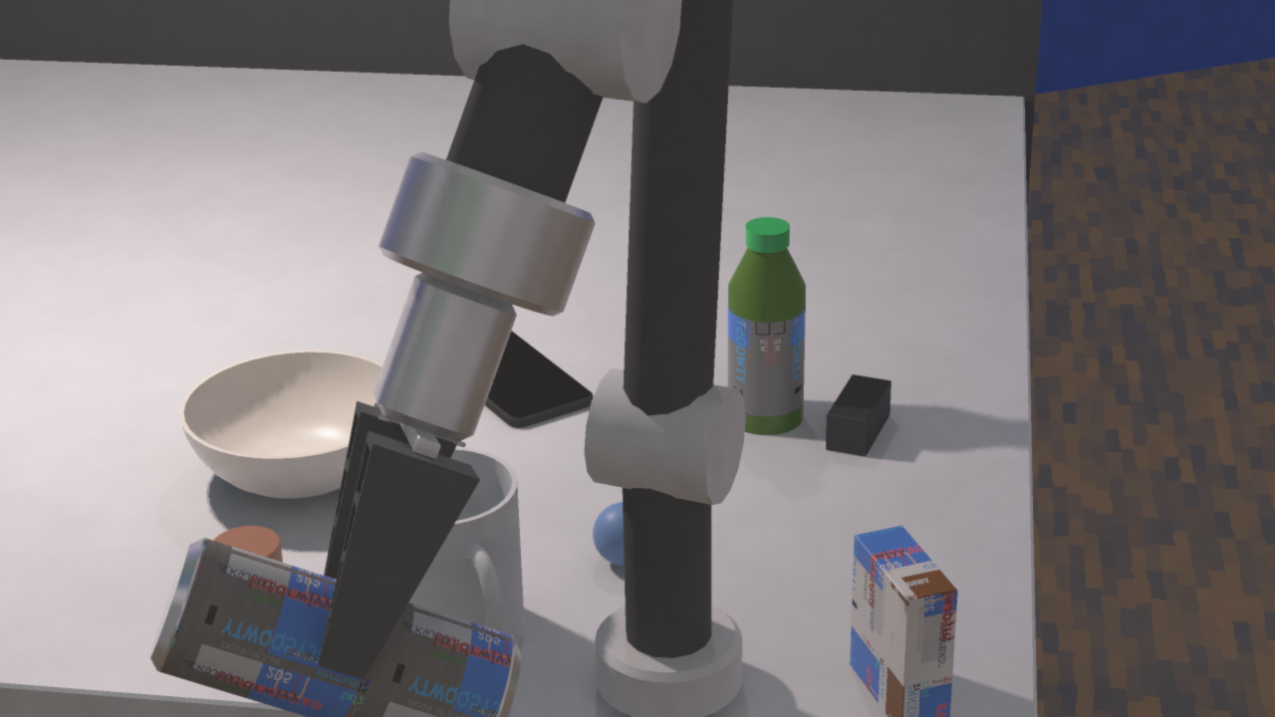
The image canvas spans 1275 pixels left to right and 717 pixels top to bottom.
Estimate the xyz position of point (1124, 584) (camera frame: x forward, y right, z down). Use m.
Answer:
(2.724, 0.615, 0.285)

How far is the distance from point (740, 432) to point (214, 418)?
45.2 centimetres

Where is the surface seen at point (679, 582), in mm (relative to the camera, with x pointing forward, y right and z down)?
(1179, 23, 122)

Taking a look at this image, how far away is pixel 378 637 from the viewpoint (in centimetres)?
79.6

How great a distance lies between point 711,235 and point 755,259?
34.0 cm

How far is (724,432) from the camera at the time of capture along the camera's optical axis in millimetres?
1145

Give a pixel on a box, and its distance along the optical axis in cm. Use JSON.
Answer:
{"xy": [902, 624], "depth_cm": 116.3}

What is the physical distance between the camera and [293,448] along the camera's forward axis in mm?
1479

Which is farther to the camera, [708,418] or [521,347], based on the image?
[521,347]

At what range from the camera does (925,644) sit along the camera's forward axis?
116.9 cm

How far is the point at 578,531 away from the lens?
138.6 cm

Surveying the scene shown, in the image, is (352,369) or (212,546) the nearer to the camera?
(212,546)

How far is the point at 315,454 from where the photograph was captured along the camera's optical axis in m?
1.370

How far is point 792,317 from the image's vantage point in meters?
1.455

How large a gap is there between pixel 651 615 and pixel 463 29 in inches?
18.68

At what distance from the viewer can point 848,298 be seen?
1680mm

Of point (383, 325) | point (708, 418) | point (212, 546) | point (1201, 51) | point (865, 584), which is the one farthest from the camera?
point (1201, 51)

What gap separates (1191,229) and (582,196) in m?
2.067
